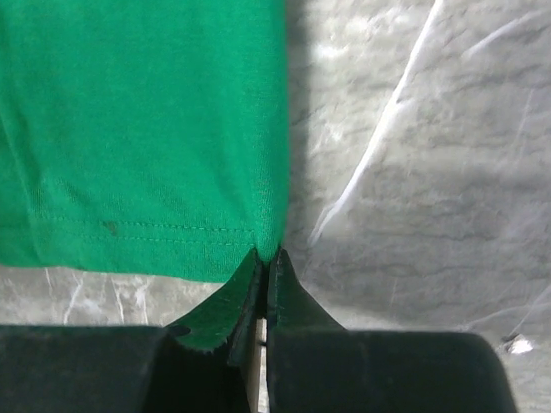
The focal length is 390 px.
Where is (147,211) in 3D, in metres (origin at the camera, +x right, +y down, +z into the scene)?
(-0.050, 0.002, 0.154)

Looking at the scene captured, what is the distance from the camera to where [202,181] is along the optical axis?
0.142 m

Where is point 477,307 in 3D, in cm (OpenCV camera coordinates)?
(7.0, 3.5, 13.4)

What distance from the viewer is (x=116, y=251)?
166 millimetres

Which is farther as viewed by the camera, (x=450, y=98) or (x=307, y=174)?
(x=307, y=174)

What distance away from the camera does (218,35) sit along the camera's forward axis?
4.68 inches

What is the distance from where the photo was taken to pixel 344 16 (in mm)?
108

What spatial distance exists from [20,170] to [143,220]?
0.187 ft

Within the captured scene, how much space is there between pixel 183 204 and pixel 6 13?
3.51 inches

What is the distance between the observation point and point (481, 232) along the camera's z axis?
0.123 m

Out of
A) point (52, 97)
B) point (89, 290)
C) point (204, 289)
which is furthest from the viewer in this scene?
point (89, 290)

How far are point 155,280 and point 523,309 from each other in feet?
0.477

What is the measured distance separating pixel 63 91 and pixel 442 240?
5.64 inches

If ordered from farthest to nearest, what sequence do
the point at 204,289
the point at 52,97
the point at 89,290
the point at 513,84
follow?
1. the point at 89,290
2. the point at 204,289
3. the point at 52,97
4. the point at 513,84

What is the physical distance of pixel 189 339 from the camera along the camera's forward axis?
0.228 ft

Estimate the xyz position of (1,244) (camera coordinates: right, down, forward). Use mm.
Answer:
(-131, 18, 188)

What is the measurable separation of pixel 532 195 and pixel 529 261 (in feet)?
0.075

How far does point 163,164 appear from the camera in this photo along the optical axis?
0.144m

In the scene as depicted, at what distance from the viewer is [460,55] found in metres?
0.104

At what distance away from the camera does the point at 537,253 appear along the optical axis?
4.72 inches

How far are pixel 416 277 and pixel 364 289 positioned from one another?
2.0 centimetres

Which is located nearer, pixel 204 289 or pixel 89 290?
pixel 204 289

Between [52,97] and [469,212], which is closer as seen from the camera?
[469,212]
